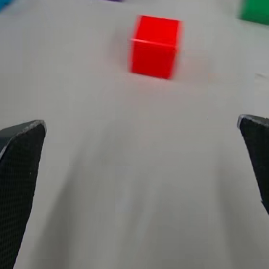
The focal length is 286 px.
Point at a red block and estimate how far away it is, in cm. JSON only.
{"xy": [156, 46], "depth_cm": 17.9}
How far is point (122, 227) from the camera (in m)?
0.134
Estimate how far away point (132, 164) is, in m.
0.154
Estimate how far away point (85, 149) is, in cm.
15.8
